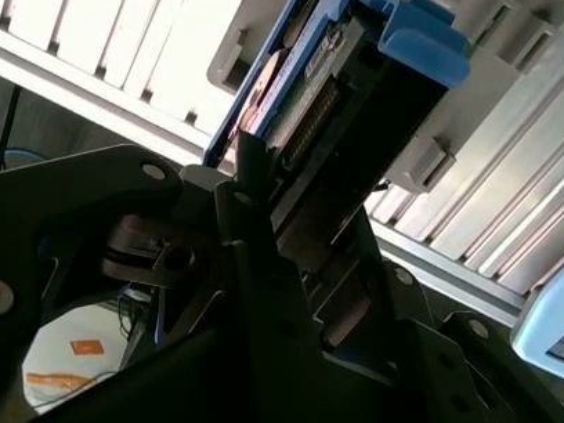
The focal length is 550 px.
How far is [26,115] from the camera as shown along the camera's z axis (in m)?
1.303

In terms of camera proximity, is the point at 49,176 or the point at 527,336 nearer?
the point at 49,176

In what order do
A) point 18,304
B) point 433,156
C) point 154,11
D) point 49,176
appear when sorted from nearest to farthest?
point 18,304 → point 49,176 → point 154,11 → point 433,156

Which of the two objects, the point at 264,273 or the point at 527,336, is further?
the point at 527,336

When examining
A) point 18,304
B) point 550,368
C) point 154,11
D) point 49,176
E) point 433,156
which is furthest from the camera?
point 550,368

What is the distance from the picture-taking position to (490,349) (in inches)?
4.65

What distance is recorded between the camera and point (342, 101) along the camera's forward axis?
0.128 meters

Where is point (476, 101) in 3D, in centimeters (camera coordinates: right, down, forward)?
(14.8, -8.4, 43.1)

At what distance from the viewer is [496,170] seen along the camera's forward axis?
1.532 feet

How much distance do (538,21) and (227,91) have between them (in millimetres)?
224

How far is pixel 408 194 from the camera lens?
0.480 metres

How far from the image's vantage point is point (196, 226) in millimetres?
112

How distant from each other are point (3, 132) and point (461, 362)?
1.379 meters

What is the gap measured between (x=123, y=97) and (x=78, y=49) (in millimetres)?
50

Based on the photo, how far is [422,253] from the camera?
0.508 m

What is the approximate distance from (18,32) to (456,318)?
1.346 feet

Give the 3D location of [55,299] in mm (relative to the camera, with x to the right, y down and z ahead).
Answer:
(-40, 16, 94)

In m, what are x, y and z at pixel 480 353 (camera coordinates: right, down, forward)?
(0.042, 0.030, 0.118)

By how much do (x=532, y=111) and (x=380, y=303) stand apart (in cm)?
38.0

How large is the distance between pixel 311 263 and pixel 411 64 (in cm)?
5.4

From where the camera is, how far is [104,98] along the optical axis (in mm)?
440

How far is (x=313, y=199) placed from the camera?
0.132 metres

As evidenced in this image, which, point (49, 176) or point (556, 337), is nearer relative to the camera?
point (49, 176)
